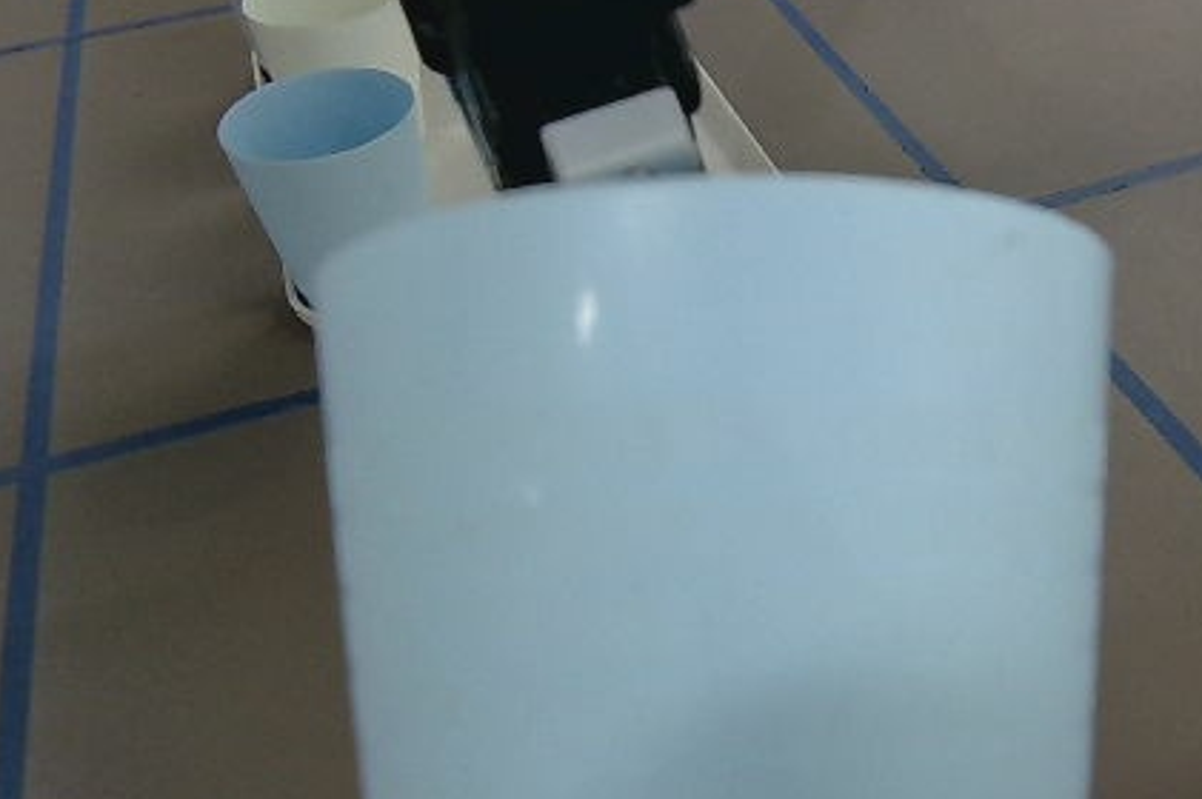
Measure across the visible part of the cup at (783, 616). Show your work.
Physical size ~ 8.1 cm
Opposite edges: (344, 616), (1097, 616)
Size in the image = 1097 - 344 = 753 px
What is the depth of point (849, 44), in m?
0.725
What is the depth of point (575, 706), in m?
0.124
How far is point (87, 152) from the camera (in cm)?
68.2
